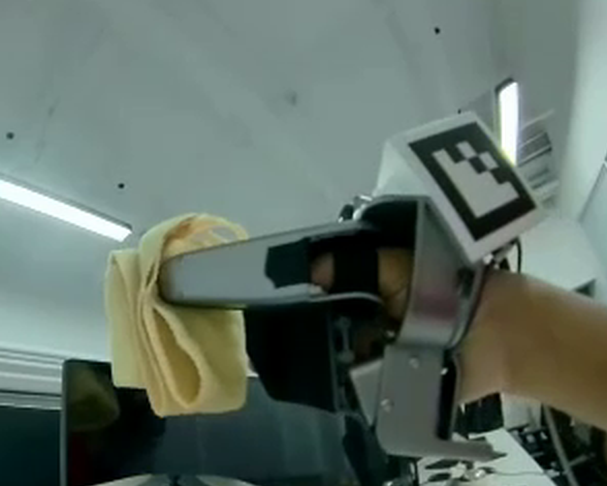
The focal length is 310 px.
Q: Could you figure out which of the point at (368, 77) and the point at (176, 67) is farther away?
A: The point at (368, 77).
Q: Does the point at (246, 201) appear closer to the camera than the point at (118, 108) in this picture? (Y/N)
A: N.
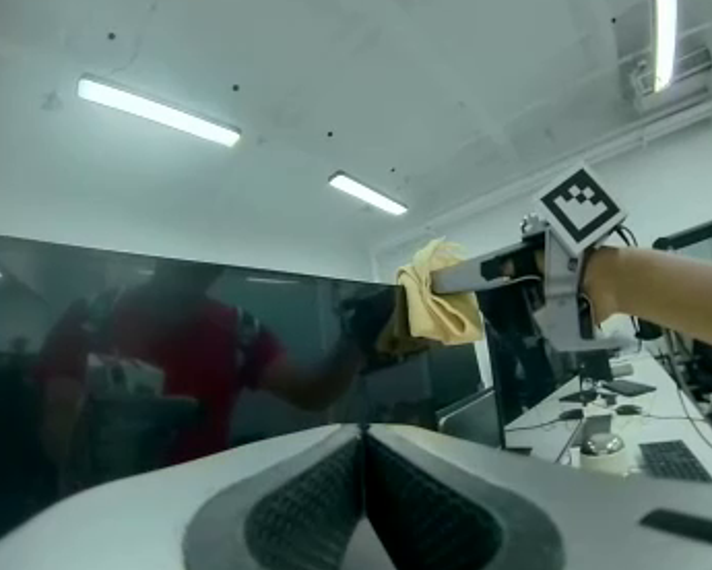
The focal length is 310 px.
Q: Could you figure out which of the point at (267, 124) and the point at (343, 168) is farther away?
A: The point at (343, 168).
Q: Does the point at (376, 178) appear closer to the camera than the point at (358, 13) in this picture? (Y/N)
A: N.
